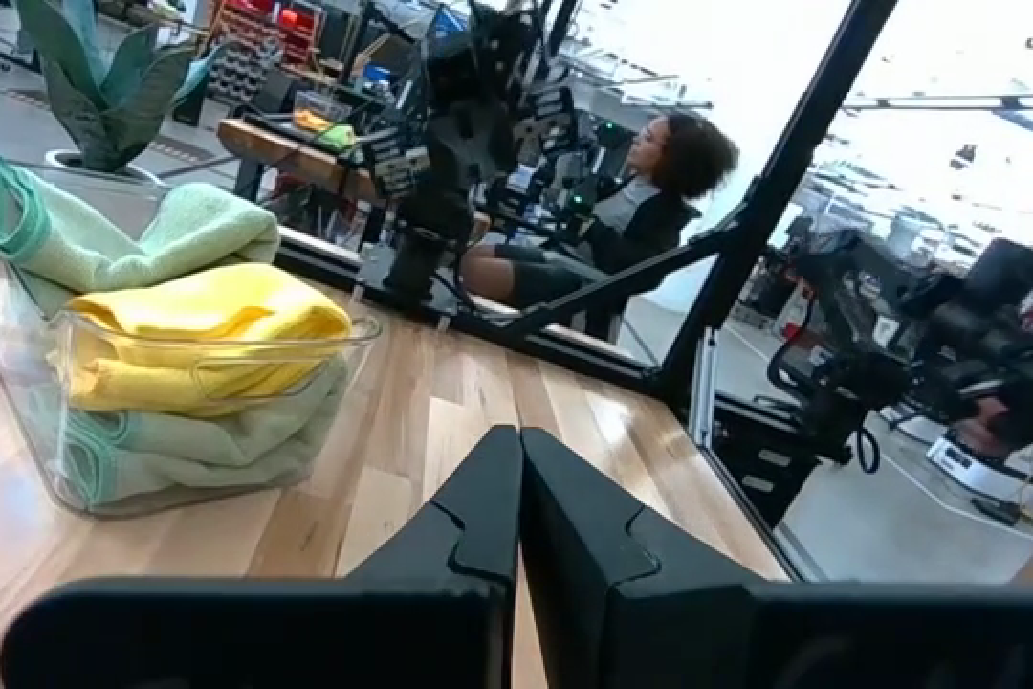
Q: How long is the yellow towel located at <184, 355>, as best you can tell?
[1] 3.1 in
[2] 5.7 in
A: 2
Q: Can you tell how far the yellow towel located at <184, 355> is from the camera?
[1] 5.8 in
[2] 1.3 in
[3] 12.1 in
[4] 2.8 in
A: 3
